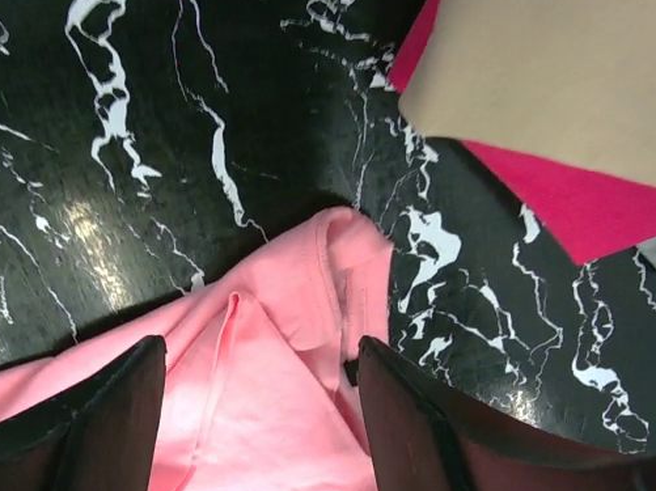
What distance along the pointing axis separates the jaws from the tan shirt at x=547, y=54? 0.07 m
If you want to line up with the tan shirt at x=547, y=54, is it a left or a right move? right
